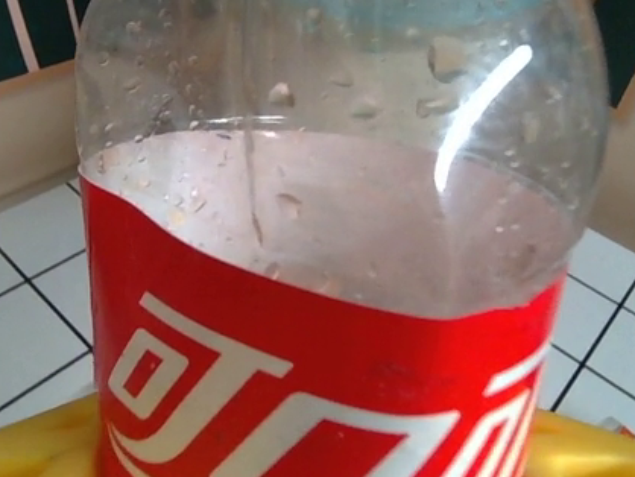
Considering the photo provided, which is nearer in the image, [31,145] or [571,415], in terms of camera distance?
[571,415]

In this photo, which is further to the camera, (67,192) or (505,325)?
(67,192)

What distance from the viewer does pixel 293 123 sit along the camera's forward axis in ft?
0.204

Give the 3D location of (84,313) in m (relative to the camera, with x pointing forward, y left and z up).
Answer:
(0.509, 0.200, -0.064)

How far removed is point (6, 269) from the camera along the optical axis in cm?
53.2

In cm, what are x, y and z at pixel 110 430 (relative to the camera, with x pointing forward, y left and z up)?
(6.8, 2.4, -2.2)

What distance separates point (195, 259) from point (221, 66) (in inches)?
0.91

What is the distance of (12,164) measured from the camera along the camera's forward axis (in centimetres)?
60.8

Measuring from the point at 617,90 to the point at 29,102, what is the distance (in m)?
0.630

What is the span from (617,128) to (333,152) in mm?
723

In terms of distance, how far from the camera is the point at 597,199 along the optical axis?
29.08 inches

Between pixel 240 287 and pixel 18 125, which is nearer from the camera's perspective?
pixel 240 287

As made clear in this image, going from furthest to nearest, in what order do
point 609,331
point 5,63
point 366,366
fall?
point 609,331
point 5,63
point 366,366

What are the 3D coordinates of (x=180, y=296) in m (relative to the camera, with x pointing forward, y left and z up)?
(0.057, 0.013, -0.006)

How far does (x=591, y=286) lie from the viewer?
2.045 feet

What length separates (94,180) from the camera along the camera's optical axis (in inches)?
2.48

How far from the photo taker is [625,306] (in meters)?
0.610

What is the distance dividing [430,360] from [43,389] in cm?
46.8

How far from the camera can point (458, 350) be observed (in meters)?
0.055

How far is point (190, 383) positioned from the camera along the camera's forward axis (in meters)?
0.058

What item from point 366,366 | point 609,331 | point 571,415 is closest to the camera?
point 366,366

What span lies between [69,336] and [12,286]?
7.9cm
